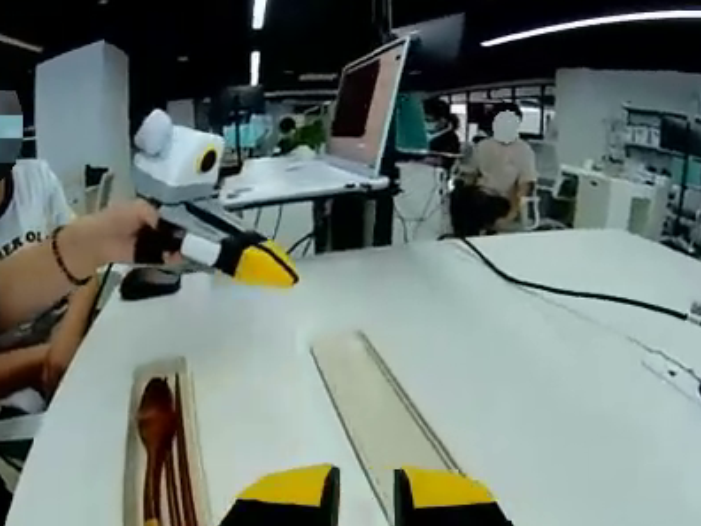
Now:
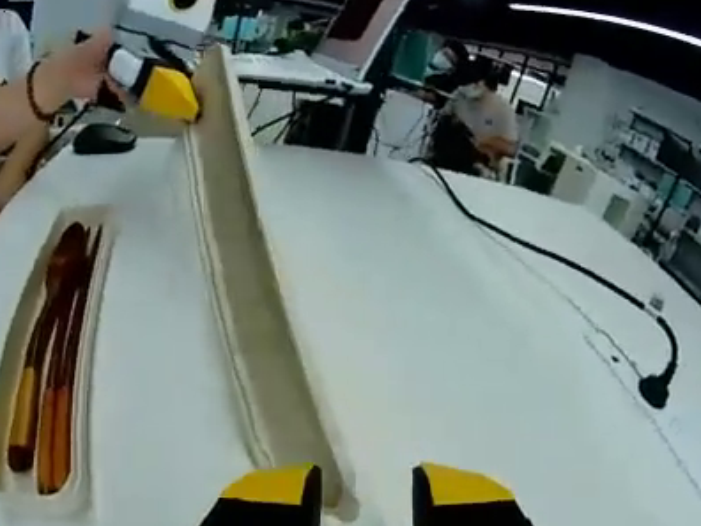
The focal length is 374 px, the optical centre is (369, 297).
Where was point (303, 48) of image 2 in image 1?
[306, 143]
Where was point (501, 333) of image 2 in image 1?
[564, 388]
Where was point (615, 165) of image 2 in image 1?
[625, 167]
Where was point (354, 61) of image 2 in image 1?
[367, 158]
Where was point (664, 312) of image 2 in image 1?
out of view
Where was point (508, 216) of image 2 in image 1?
[543, 267]
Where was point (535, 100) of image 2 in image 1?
[533, 128]
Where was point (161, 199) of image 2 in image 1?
[225, 335]
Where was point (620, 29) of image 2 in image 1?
[589, 30]
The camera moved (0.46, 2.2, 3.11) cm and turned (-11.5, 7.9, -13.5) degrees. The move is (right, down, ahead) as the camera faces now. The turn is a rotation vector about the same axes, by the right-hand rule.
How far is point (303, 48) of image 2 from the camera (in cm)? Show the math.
Same point in image 1: (306, 143)
Lens distortion: too large to triangulate
Depth ≈ 244.0 cm
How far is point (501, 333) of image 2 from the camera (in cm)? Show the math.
Same point in image 1: (564, 388)
Lens distortion: too large to triangulate
Depth ≈ 29.3 cm
